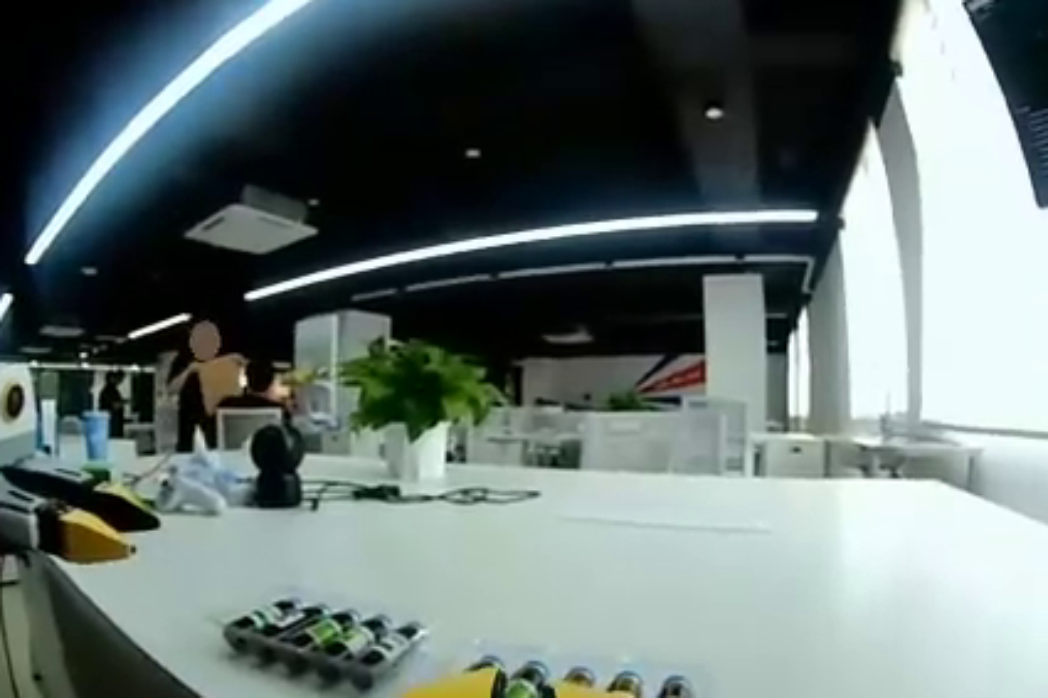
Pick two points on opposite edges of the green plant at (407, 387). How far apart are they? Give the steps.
True size ≈ 28.0 cm
Edge pixels: (362, 399), (481, 368)
Apparent size = √((481 - 362)² + (399 - 368)²) = 123 px
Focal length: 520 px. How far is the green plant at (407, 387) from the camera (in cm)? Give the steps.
Depth = focal length × true size / apparent size = 520 × 28.0 / 123 = 118.4 cm
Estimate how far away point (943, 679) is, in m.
0.209
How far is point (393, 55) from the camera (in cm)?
224.9
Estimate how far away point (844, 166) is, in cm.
312.2
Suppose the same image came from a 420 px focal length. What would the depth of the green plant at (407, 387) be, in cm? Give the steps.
Depth = focal length × true size / apparent size = 420 × 28.0 / 123 = 95.6 cm
